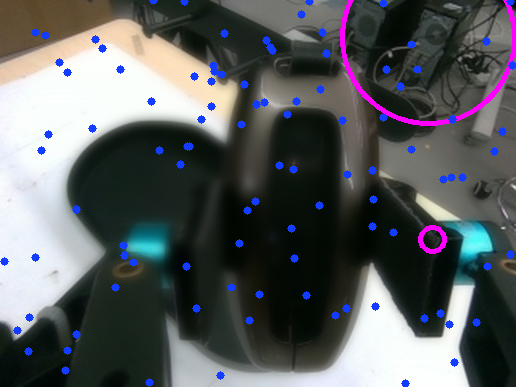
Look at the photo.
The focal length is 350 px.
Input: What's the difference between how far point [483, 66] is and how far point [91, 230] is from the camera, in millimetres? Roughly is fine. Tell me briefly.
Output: Close to 1385 millimeters.
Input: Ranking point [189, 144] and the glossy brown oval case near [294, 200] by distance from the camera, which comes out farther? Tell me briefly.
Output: Point [189, 144] is more distant.
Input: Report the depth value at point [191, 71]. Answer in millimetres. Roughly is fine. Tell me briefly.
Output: It's 519 millimeters away.
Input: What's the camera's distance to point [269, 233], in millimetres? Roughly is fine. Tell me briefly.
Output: 95 millimeters, roughly.
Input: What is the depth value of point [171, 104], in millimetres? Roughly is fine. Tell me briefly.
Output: Estimated at 453 millimeters.
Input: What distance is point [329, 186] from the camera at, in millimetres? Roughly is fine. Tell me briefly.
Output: It's about 92 millimeters away.
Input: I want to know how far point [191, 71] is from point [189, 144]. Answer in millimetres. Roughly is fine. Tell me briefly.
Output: 172 millimeters or so.
